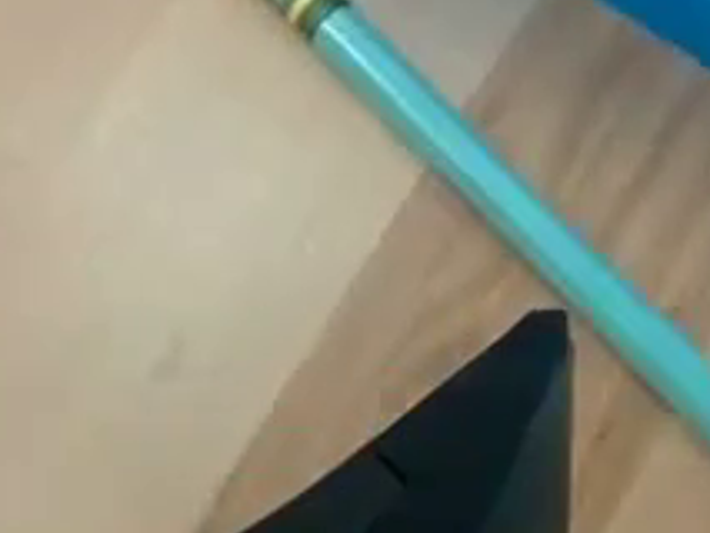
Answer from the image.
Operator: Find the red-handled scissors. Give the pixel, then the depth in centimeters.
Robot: This photo doesn't show any red-handled scissors.
Operator: From the camera, how far is pixel 531,8 in centimeters? No need to be exact.
Robot: 16 cm
Operator: Point to the thin green pencil, then give the depth in centimeters.
Robot: 525,241, 15 cm
